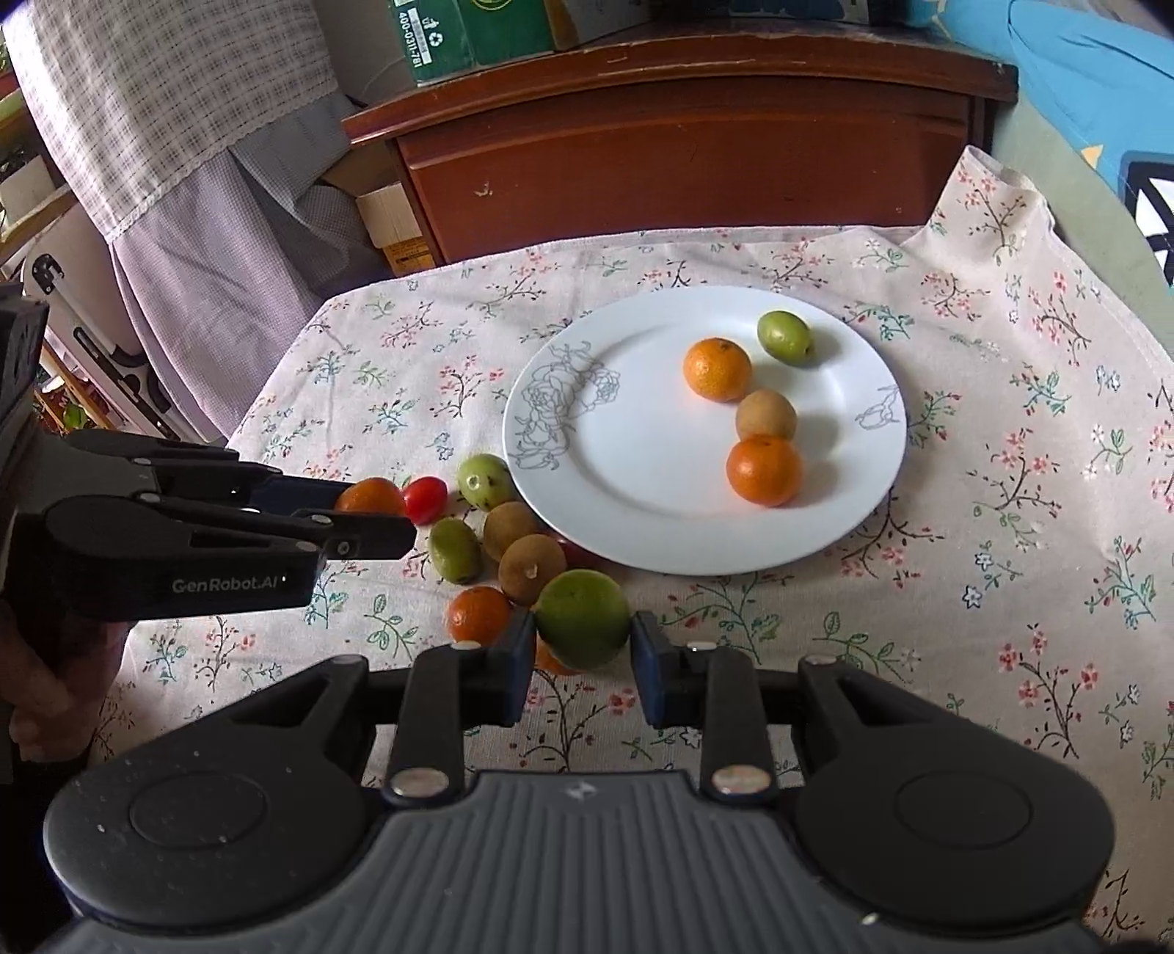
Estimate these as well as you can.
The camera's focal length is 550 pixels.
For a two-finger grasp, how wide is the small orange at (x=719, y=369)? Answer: Roughly 3.5 cm.
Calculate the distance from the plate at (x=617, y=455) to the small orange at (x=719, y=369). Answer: Just about 6.7 cm.
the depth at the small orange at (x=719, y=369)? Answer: I'd estimate 26.1 cm.
